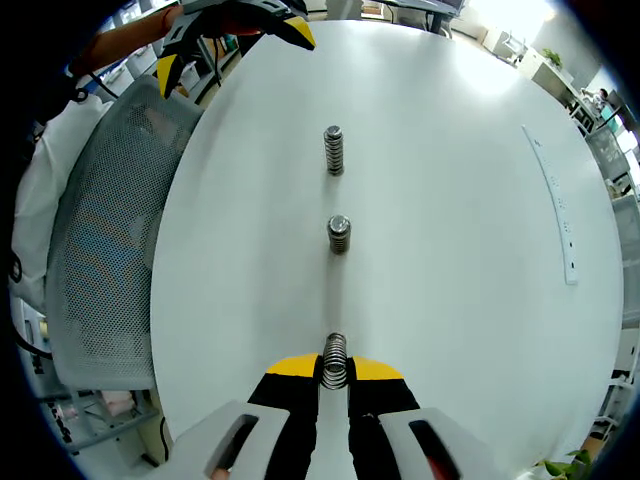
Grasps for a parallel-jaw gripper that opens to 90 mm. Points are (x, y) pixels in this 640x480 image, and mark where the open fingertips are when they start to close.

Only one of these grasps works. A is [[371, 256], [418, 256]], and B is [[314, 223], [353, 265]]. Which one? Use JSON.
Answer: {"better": "B", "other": "misses"}

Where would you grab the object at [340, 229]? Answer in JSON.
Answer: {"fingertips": [[314, 239], [364, 238]]}

